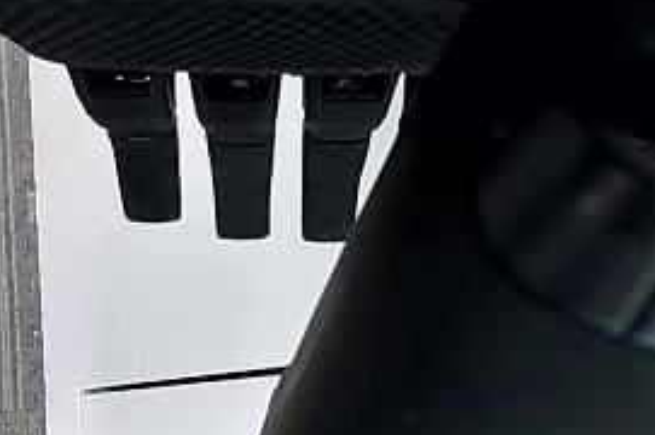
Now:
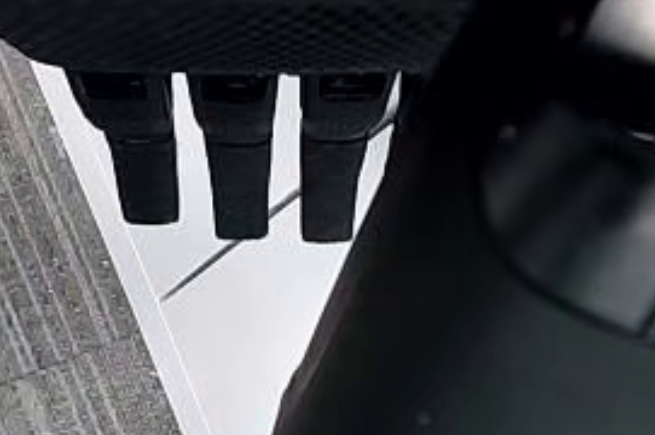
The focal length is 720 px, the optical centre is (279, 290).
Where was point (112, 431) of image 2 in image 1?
out of view
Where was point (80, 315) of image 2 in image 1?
out of view
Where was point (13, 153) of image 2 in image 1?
out of view
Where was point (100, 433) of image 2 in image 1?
out of view
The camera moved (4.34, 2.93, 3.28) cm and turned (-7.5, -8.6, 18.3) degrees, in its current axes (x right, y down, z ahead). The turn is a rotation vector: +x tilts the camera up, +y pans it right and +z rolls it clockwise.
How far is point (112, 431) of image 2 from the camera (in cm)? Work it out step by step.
In image 1: out of view, so can't triangulate
Estimated depth ≈ 64.3 cm
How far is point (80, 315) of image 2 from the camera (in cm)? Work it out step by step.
In image 1: out of view, so can't triangulate
Estimated depth ≈ 65.1 cm
